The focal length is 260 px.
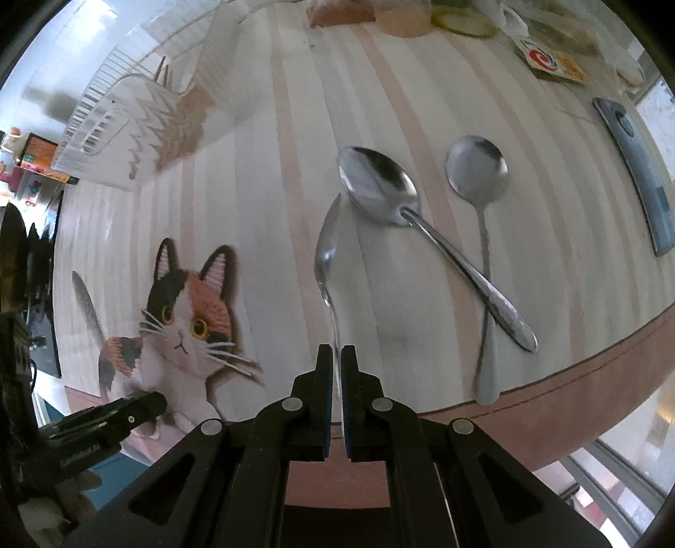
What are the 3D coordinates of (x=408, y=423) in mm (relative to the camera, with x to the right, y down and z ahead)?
(21, 41, 70)

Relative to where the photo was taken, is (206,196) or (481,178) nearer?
(481,178)

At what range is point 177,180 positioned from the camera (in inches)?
7.68

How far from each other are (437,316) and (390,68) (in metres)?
0.202

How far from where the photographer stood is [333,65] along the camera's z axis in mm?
168

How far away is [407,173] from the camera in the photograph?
153 mm

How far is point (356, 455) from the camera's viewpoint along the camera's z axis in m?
0.066

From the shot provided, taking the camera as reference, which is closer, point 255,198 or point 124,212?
point 255,198

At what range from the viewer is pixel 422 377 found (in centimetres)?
14.7

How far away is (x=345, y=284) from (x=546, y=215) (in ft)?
0.488

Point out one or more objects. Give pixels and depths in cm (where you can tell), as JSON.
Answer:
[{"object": "dark phone", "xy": [633, 169]}, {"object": "clear plastic rack", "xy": [139, 127]}, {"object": "striped tablecloth", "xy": [236, 202], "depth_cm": 17.8}, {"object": "spoon", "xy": [328, 249], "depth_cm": 16.2}]

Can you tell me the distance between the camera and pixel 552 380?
0.126 meters

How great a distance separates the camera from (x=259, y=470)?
0.166 feet

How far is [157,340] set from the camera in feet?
0.627

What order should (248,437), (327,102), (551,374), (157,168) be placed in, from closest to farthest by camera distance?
1. (248,437)
2. (551,374)
3. (327,102)
4. (157,168)

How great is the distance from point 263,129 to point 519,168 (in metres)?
0.198

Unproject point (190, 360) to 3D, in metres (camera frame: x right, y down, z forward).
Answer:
(-0.120, 0.058, 0.182)

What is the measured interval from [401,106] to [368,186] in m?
0.080
